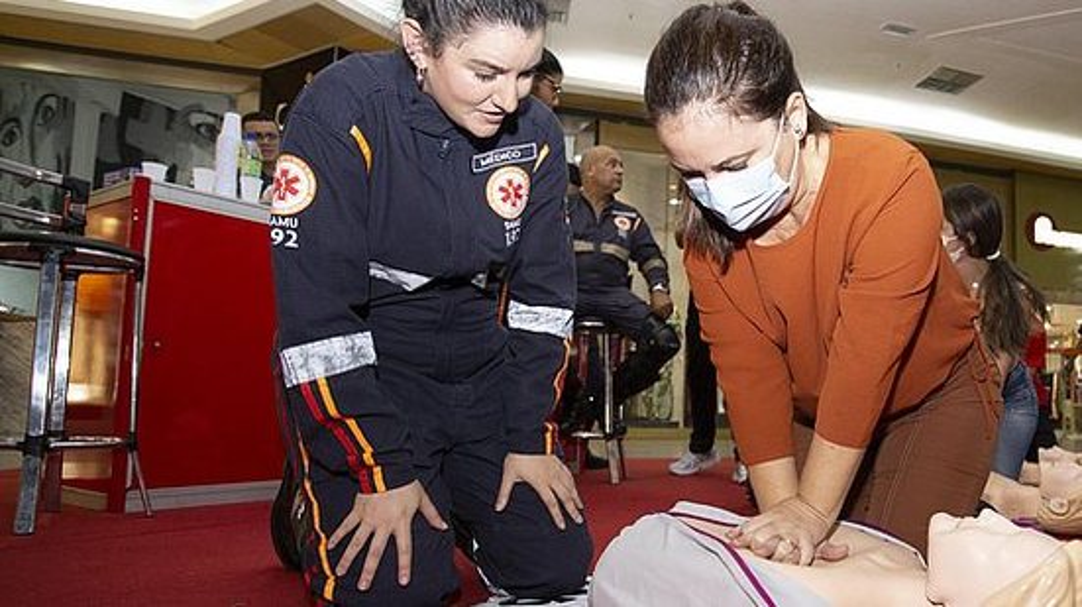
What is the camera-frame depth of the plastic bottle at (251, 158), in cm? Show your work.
Edges: (250, 135), (251, 176)
Real size across the line of sight ≈ 14.7 cm
Size in the image = √((251 − 250)² + (176 − 135)²) = 41 px
Focal length ≈ 940 px
Distance = focal length × real size / size in the image = 940 × 14.7 / 41 = 337.0 cm
